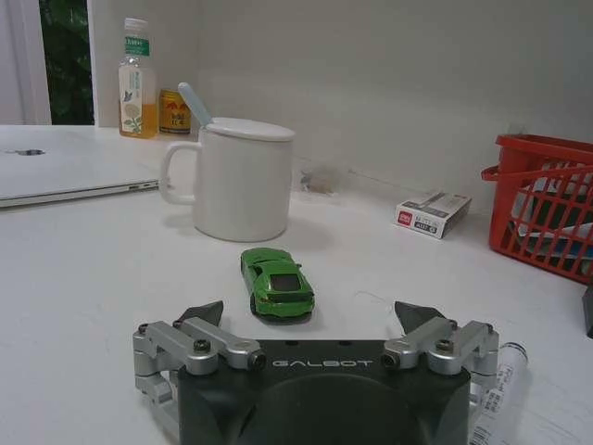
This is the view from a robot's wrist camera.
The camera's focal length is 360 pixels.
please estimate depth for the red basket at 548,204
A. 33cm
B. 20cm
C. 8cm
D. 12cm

A

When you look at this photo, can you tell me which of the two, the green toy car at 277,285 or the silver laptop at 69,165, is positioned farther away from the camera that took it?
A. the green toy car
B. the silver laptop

B

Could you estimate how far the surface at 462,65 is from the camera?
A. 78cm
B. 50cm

B

